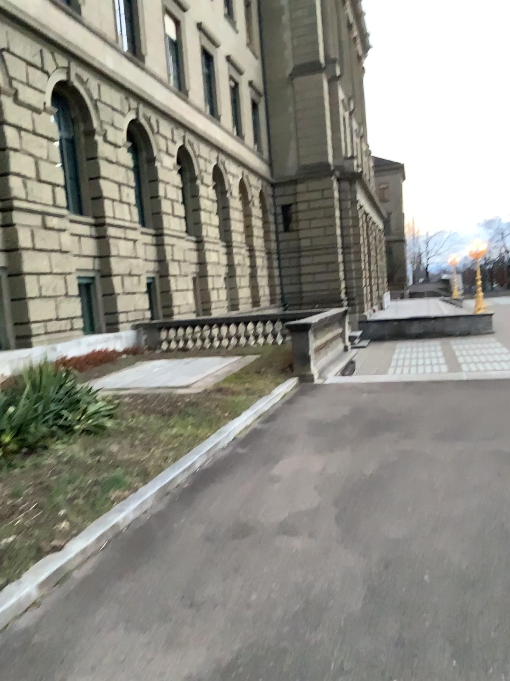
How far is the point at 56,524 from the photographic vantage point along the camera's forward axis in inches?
151

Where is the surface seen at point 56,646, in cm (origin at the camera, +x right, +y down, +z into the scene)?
(-91, 144, 259)

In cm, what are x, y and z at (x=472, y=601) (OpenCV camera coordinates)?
(107, 131, 276)

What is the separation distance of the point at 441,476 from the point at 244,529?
1780 millimetres

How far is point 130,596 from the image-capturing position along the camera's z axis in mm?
3008

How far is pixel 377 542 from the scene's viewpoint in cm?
344

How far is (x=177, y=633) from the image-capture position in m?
2.64

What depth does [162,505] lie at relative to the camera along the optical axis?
172 inches

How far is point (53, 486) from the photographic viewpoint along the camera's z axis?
14.6 feet

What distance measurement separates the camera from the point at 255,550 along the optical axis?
136 inches

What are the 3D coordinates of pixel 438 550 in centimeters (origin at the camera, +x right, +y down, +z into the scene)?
(107, 127, 329)

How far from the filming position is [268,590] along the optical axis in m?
2.96

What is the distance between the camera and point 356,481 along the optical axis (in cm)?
462

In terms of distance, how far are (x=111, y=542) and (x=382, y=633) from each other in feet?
6.29
